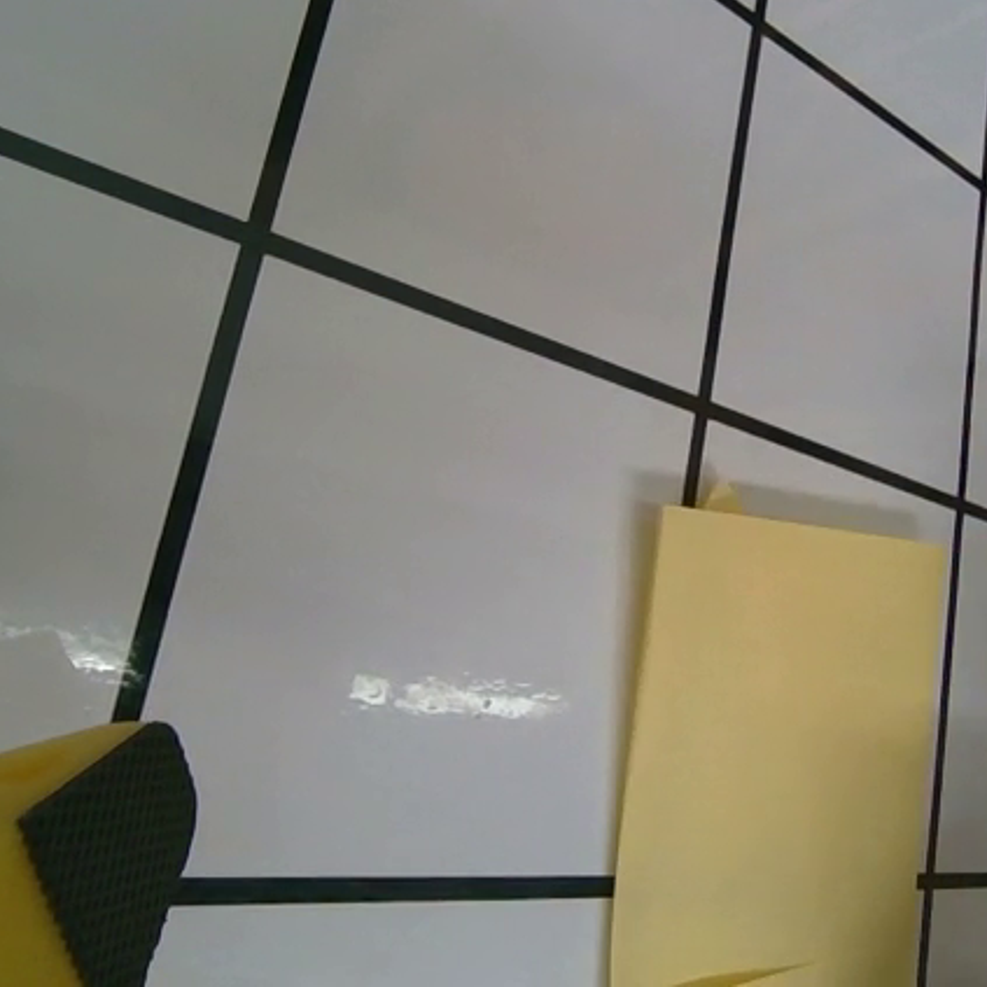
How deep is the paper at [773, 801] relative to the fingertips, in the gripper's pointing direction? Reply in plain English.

About 0.080 m along the axis.

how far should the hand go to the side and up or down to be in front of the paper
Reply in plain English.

That's 0.035 m to the right and 0.094 m down.

